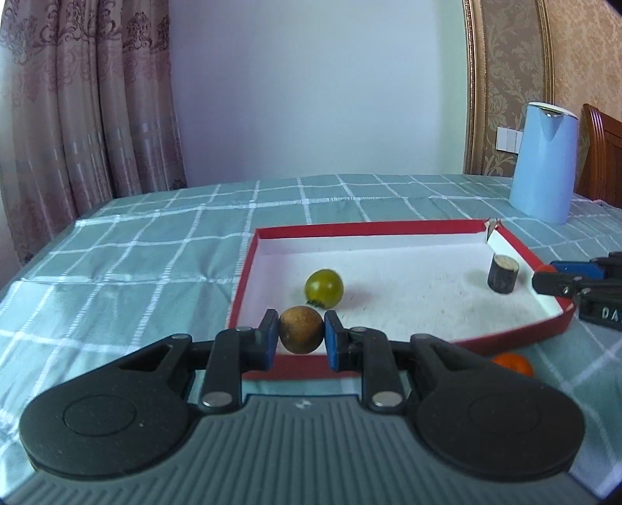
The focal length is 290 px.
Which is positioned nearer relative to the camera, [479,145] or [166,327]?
[166,327]

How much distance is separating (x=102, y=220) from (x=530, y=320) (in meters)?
0.697

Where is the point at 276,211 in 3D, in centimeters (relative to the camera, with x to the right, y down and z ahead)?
(-4.3, -5.7, 47.8)

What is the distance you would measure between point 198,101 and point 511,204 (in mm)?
1224

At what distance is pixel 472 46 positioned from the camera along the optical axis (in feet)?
2.359

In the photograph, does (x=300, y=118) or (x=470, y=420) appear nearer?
(x=470, y=420)

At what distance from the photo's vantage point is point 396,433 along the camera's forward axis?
0.049m

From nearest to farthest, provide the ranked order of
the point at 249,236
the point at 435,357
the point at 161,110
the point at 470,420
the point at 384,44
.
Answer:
the point at 470,420 → the point at 435,357 → the point at 249,236 → the point at 384,44 → the point at 161,110

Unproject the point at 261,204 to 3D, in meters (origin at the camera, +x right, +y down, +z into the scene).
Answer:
(-0.073, -0.074, 0.506)

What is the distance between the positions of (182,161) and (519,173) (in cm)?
131.6

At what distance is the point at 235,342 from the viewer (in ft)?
0.301

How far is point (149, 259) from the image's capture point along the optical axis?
35.1 cm

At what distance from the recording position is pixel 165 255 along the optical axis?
362 mm

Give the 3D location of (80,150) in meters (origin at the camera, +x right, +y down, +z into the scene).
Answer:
(-0.672, -0.290, 0.648)

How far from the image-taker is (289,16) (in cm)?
88.6

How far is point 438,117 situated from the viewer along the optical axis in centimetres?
97.7

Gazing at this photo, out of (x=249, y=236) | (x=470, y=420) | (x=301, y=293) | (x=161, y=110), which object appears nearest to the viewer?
(x=470, y=420)

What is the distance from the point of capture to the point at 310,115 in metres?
1.078

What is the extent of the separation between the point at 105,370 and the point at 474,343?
21.4 centimetres

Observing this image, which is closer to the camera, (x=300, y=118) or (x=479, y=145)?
(x=479, y=145)

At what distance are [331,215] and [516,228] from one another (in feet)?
1.076

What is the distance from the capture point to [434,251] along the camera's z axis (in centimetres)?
33.9

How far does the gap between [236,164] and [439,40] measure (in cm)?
101.7
